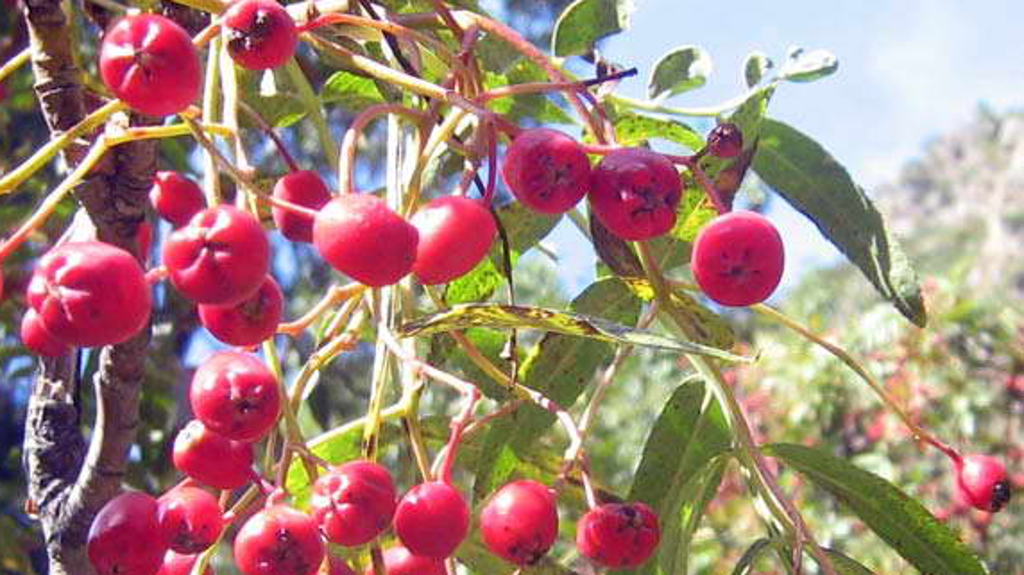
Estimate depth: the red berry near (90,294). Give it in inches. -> 8
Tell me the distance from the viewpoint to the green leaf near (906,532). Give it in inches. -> 9
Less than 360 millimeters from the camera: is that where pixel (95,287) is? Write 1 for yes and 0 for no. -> 1
